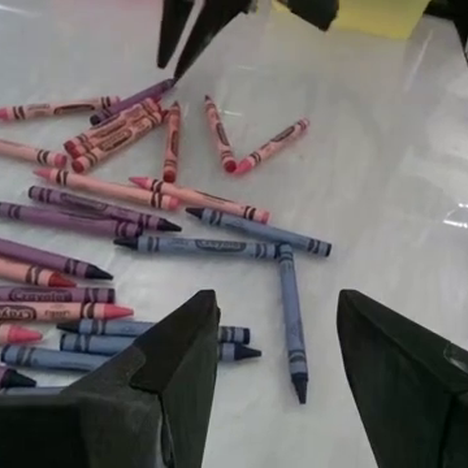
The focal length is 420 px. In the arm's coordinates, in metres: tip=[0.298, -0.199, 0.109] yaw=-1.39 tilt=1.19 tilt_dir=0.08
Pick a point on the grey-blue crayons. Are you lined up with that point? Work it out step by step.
Grey-blue crayons: pixel (290, 306)
Where the gripper would land if lowered vertically: (210, 448)
Offset right in the picture: about 0.036 m
Offset up in the picture: about 0.072 m
Picture right, in the arm's axes = (cos(yaw), sin(yaw)) = (cos(-1.39), sin(-1.39)) = (0.180, -0.984)
Picture up, in the arm's axes = (-sin(yaw), cos(yaw)) = (0.984, 0.180)
Move = offset right * picture right + offset up * picture up = 0.036 * (0.180, -0.984) + 0.072 * (0.984, 0.180) = (0.077, -0.022) m
Target = tip + move = (0.298, -0.199) + (0.077, -0.022) = (0.375, -0.221) m
Length of the move = sqrt(0.077^2 + (-0.022)^2) = 0.080 m
Lined up (within 0.02 m)? 0.080 >= 0.02, so no
